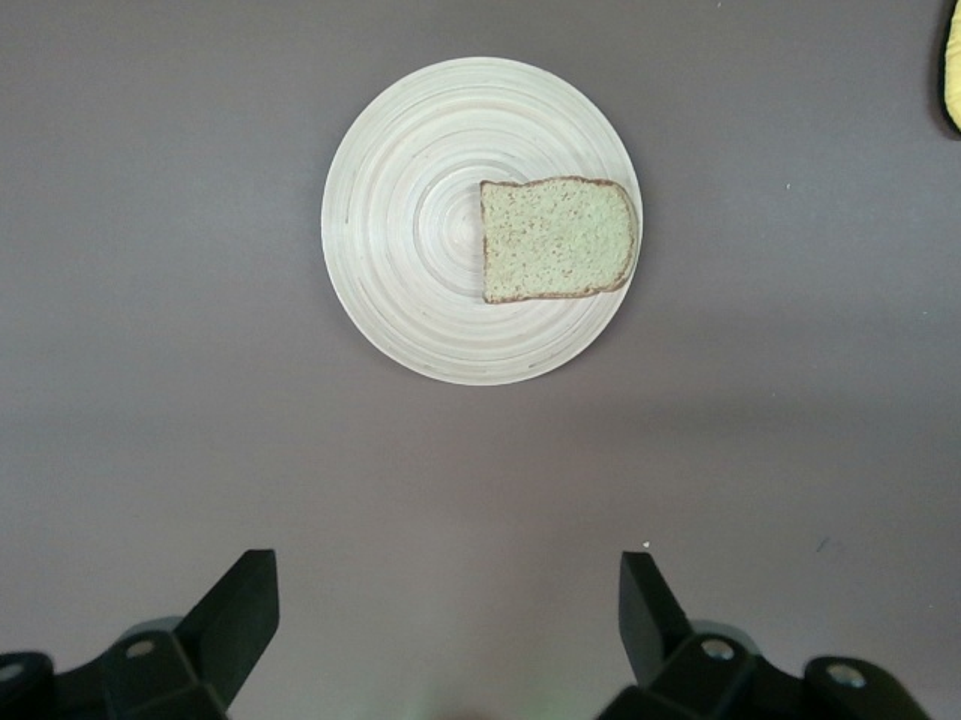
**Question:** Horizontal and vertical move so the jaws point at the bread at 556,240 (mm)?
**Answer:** 76 mm to the right, 146 mm up

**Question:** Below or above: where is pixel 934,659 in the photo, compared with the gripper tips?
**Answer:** below

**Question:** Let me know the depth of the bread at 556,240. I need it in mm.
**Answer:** 543 mm

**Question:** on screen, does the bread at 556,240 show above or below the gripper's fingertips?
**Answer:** above

